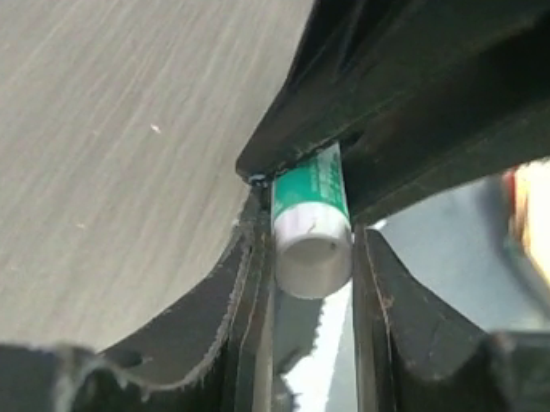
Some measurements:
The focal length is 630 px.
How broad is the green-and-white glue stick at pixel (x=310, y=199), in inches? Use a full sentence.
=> The true width of the green-and-white glue stick at pixel (x=310, y=199) is 0.7 inches.
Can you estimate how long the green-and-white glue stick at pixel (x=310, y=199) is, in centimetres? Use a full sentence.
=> The length of the green-and-white glue stick at pixel (x=310, y=199) is about 3.3 centimetres.
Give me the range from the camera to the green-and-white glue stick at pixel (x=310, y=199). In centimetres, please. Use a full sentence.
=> The estimated depth of the green-and-white glue stick at pixel (x=310, y=199) from the camera is 14.6 centimetres.
